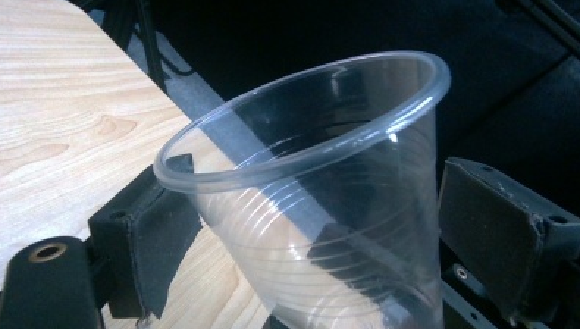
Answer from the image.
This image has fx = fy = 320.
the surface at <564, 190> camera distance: 835 millimetres
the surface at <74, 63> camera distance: 299 millimetres
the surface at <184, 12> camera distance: 1285 millimetres
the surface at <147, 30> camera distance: 1202 millimetres
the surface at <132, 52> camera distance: 1358 millimetres
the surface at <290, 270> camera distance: 73 millimetres
